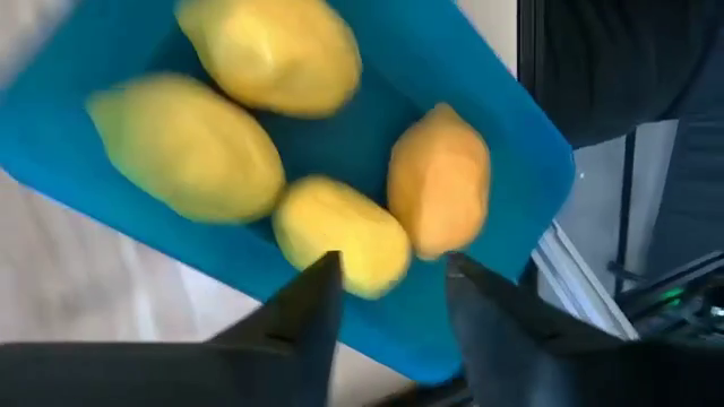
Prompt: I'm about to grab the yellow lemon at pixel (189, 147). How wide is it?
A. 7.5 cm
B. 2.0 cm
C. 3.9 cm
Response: C

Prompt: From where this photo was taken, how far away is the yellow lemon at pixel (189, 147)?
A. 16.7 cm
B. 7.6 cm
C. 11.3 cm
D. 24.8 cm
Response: C

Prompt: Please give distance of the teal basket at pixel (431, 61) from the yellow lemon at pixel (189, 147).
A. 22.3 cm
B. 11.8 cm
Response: B

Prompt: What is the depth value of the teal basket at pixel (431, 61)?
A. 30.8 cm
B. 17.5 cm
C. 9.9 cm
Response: B

